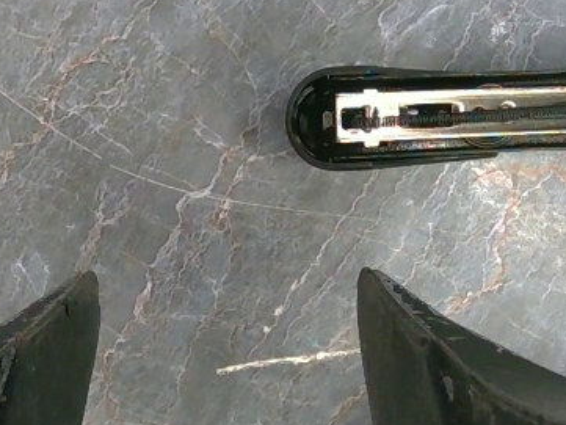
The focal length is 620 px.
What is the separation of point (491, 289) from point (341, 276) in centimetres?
4.9

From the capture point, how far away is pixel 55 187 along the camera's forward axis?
18.7cm

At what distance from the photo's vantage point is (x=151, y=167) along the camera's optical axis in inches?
7.43

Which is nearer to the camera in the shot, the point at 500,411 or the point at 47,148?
the point at 500,411

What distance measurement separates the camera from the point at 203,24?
0.608 feet

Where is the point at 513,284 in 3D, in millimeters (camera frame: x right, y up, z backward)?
(74, -23, -204)

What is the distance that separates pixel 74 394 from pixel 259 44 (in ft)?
0.378

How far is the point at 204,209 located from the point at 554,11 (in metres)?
0.124

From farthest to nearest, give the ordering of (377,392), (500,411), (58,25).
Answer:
1. (58,25)
2. (377,392)
3. (500,411)

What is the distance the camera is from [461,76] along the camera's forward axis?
0.187 m

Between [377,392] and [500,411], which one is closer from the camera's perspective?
[500,411]

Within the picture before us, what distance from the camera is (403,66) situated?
19.3cm

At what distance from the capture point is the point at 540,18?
0.195 metres

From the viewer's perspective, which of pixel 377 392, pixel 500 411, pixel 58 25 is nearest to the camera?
pixel 500 411

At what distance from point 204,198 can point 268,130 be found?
2.9 centimetres

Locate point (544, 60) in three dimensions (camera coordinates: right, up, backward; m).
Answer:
(0.081, 0.047, -0.197)

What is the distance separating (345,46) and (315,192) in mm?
46

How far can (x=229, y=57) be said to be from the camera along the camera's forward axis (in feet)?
0.614

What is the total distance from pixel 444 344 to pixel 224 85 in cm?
11.5

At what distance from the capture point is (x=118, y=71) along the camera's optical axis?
18.4 cm

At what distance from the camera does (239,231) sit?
0.636 ft

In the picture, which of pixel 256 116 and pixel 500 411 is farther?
pixel 256 116

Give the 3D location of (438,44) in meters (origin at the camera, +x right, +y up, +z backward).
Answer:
(0.047, 0.052, -0.193)
